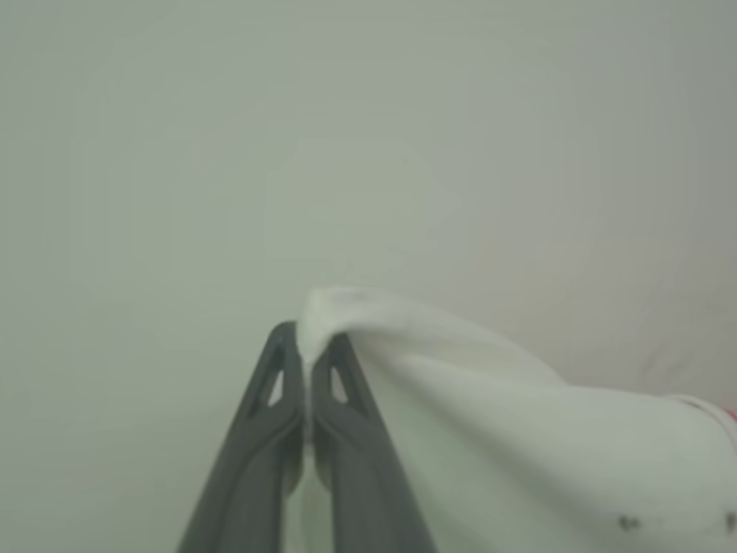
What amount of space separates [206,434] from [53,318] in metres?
0.084

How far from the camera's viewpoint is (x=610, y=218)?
0.214 metres

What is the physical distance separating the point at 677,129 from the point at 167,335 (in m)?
0.221

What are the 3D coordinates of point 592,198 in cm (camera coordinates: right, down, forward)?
(8.8, -3.1, 21.2)

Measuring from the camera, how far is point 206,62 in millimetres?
196

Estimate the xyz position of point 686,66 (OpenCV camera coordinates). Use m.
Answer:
(0.120, -0.080, 0.205)

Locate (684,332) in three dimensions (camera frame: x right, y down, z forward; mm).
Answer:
(132, 24, 224)

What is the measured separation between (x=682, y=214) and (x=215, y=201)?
18.7 centimetres

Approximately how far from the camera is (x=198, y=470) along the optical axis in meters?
0.229

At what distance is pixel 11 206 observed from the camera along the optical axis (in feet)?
0.662

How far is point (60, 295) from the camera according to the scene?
21.0cm

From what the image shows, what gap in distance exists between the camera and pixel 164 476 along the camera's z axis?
22.9cm

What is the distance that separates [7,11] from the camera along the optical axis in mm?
189

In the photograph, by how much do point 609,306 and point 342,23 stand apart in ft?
0.508

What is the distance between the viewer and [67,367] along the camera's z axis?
0.216m

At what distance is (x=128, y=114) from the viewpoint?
198mm

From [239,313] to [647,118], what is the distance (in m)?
0.179

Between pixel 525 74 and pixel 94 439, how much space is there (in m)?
0.239
